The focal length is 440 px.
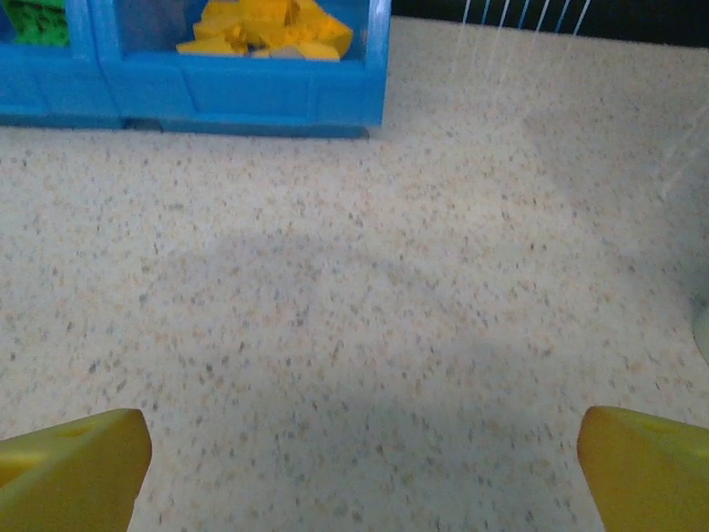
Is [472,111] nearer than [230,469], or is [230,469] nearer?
[230,469]

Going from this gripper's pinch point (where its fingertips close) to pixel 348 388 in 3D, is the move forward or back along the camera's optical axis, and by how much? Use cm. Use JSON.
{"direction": "forward", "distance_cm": 8.6}

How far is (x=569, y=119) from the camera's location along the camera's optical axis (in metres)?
0.313

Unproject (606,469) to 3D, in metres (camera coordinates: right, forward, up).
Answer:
(0.049, 0.084, -0.039)

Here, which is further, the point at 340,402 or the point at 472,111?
the point at 472,111

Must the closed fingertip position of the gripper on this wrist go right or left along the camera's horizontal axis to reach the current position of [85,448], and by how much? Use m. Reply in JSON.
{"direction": "left", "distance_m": 0.048}

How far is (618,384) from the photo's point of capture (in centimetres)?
18.5

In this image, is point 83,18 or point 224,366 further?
point 83,18

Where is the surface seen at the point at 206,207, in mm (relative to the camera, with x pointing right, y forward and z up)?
(-83, 239, 35)

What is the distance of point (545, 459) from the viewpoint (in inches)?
6.47

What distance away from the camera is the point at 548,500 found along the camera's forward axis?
0.511 ft

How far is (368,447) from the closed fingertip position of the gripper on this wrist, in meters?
0.079

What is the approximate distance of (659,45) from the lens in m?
0.399

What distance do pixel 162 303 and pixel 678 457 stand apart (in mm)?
193

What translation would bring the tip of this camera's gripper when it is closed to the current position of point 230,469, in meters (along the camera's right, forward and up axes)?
(-0.047, 0.064, -0.038)

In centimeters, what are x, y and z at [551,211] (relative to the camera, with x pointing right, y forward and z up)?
(11.3, 25.1, 3.5)

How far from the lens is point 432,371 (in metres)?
0.185

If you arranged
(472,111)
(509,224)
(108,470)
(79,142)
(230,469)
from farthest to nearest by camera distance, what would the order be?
(472,111) > (79,142) > (509,224) > (230,469) > (108,470)

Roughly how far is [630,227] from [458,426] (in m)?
0.163

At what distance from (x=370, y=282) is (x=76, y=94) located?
0.636ft

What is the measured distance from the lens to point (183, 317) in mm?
196

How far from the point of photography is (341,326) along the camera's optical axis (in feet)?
0.646

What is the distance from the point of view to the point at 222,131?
28.0 centimetres

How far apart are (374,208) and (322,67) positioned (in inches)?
3.19

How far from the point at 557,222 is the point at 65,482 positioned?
9.73 inches

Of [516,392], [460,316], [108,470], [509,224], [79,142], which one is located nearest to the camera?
[108,470]

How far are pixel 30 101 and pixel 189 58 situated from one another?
0.098 meters
